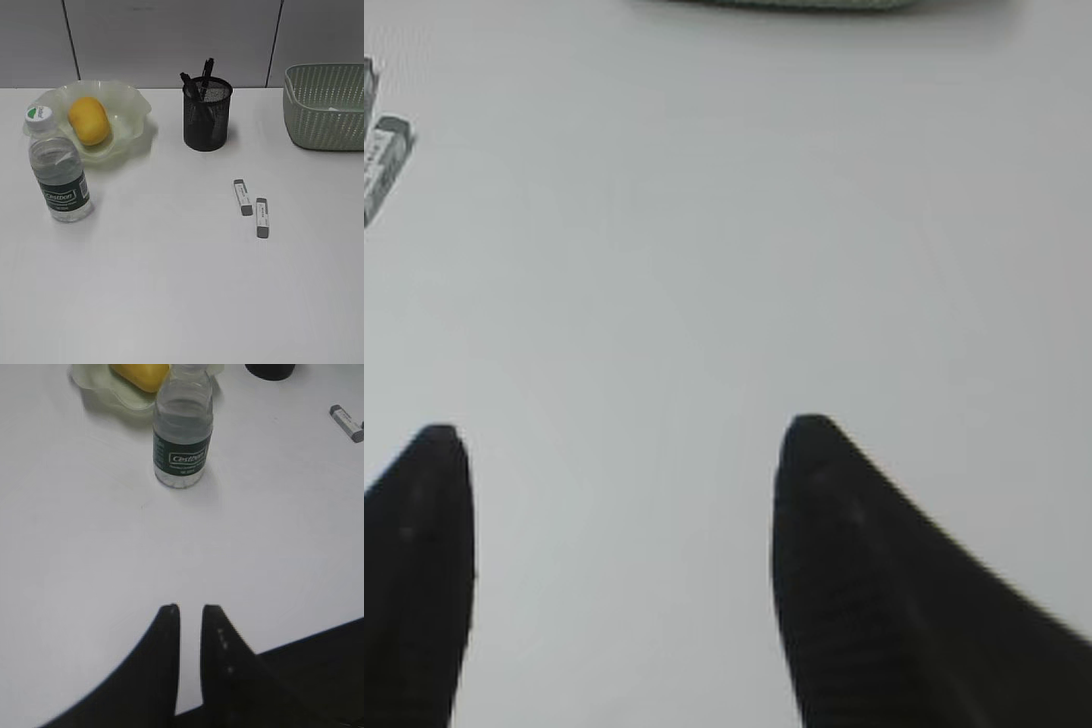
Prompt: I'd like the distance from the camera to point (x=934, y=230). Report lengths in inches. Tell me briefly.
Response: 16.8 inches or so.

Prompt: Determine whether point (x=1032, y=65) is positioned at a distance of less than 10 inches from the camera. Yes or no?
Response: no

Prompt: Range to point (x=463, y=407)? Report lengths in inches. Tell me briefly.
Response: 14.4 inches, roughly.

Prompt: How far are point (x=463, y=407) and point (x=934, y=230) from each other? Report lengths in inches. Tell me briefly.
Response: approx 8.0 inches

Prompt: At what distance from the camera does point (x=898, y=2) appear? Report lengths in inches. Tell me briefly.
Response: About 19.5 inches from the camera.

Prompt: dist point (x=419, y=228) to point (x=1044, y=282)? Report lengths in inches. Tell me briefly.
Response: I'd say 9.9 inches.

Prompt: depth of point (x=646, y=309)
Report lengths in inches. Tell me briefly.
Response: Close to 15.6 inches.

